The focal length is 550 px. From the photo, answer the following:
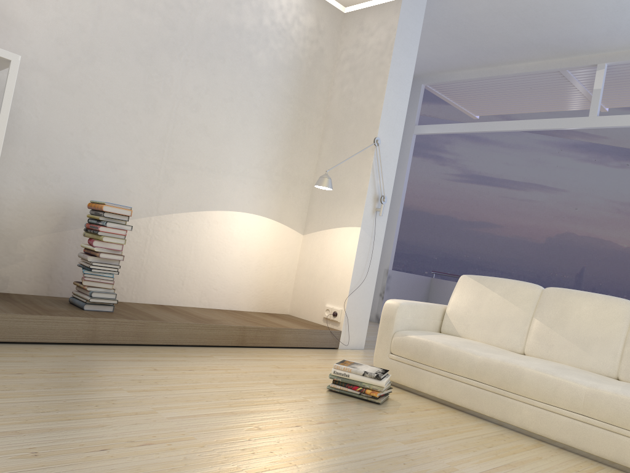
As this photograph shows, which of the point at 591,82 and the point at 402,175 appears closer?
the point at 591,82

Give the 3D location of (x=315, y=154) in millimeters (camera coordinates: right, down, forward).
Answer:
(9, -802, 5327)

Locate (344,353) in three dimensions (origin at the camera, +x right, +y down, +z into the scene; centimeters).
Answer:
(25, 99, 461)

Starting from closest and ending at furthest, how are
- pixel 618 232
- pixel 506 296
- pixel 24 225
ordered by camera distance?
1. pixel 24 225
2. pixel 506 296
3. pixel 618 232

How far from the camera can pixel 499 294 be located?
12.8 feet

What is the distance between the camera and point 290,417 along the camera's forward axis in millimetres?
2552

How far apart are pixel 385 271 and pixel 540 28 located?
3617 mm

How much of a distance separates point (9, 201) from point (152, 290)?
3.98 ft

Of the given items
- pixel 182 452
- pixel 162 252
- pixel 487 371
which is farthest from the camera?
pixel 162 252

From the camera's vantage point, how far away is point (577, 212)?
35.5ft

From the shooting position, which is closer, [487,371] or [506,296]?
[487,371]

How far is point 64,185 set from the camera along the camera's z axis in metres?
3.71

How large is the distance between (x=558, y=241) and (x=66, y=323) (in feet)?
32.6

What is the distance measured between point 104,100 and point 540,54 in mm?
5013

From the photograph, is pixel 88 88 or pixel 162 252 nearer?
pixel 88 88

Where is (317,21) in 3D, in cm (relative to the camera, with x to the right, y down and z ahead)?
(3, -204, 516)

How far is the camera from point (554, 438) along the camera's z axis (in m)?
2.90

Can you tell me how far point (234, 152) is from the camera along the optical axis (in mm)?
4658

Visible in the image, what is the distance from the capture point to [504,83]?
729 cm

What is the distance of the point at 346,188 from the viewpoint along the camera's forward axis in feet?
16.5

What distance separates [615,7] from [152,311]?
4.97 metres

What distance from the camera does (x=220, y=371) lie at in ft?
10.5

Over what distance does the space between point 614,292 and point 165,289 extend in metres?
9.52
